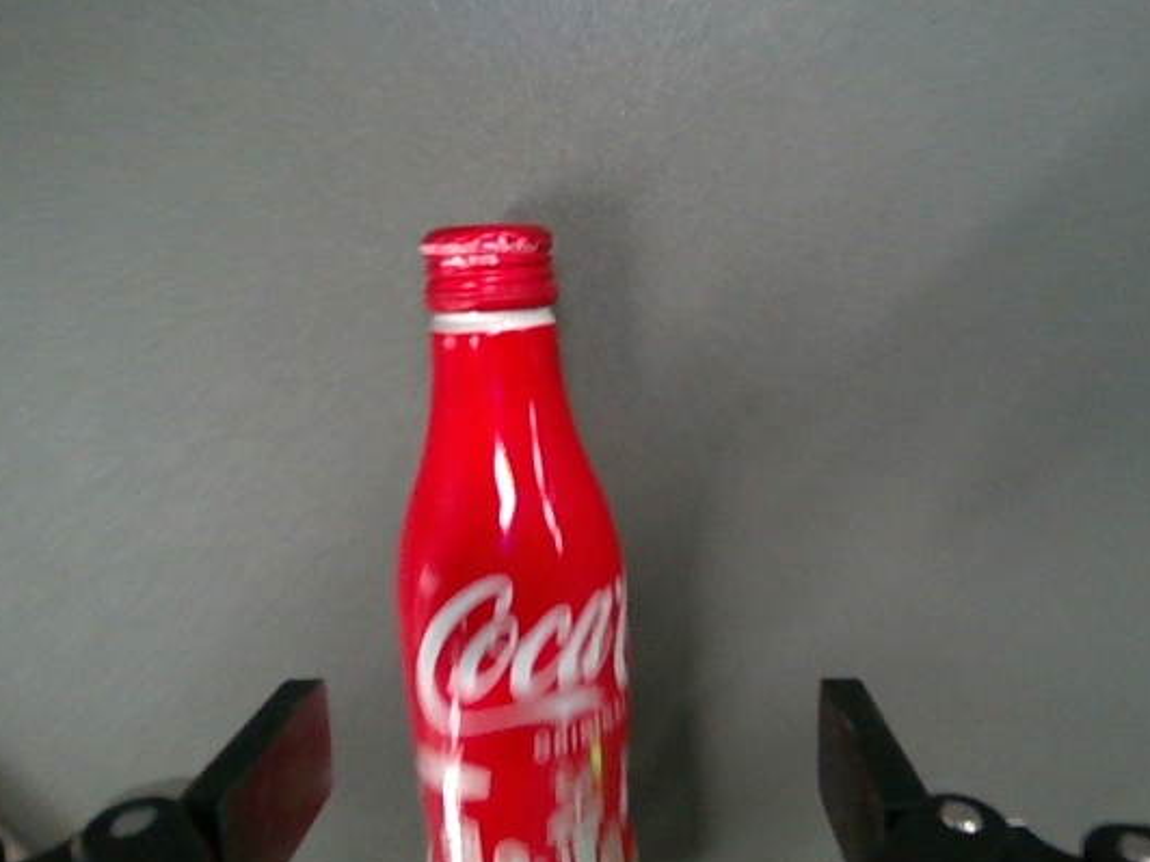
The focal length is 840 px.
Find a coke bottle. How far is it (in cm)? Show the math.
Position in the image: (515, 603)
Edges: (399, 580), (624, 573)
Apparent span = sqrt((624 - 399)^2 + (580 - 573)^2) = 225 px
Physical span ≈ 4.6 cm
Distance = focal length * physical span / apparent span = 840 * 4.6 / 225 = 17.2 cm
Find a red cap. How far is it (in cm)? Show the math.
Position in the image: (489, 260)
Edges: (426, 274), (551, 263)
Apparent span = sqrt((551 - 426)^2 + (274 - 263)^2) = 125 px
Physical span ≈ 2.5 cm
Distance = focal length * physical span / apparent span = 840 * 2.5 / 125 = 16.8 cm
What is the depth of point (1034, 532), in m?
0.222
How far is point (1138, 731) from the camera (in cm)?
23.2
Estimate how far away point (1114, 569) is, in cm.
22.4
